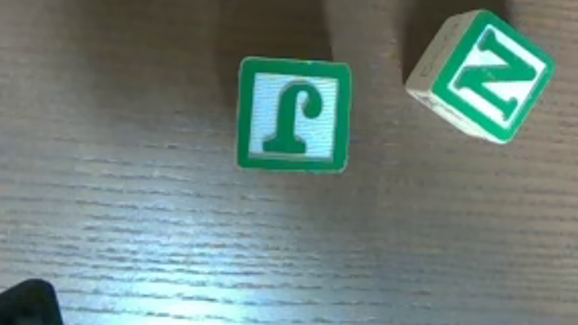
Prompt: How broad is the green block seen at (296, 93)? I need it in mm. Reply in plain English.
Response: Roughly 29 mm.

